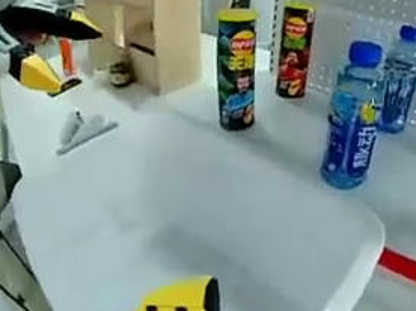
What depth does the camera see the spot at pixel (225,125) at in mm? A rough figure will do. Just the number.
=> 576
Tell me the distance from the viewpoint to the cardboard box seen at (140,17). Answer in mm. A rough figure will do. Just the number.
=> 1027
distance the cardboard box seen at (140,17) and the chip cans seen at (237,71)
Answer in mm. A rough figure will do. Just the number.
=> 688
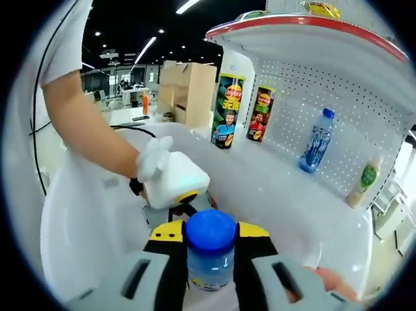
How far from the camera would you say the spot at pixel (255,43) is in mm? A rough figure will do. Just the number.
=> 336
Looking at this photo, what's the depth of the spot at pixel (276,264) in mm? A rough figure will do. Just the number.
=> 48
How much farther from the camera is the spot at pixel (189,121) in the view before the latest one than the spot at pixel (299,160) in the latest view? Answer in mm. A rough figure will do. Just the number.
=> 105
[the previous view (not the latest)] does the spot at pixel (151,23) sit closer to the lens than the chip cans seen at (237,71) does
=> no
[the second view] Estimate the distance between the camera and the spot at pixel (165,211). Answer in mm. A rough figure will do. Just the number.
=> 160
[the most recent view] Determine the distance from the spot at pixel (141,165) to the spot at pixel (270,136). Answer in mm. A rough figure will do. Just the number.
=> 551
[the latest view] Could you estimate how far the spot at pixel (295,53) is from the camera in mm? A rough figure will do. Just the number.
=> 286
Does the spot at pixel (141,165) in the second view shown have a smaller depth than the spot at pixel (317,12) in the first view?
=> yes
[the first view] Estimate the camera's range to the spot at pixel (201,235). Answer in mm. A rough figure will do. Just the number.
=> 502
